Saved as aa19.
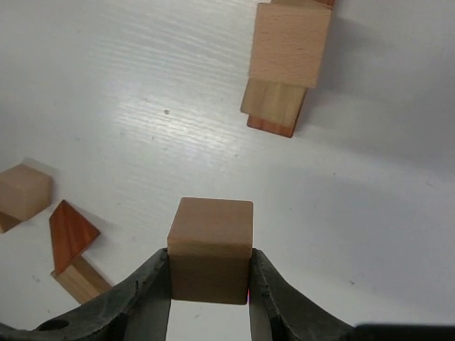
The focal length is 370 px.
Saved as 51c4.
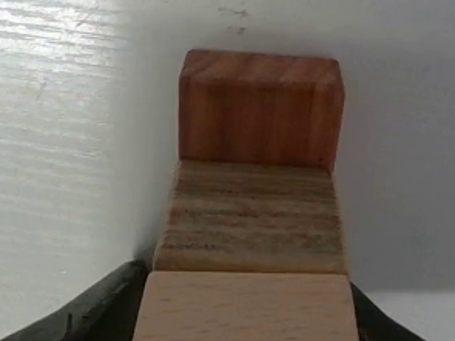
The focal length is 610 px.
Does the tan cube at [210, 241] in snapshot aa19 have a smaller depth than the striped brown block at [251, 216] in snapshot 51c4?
no
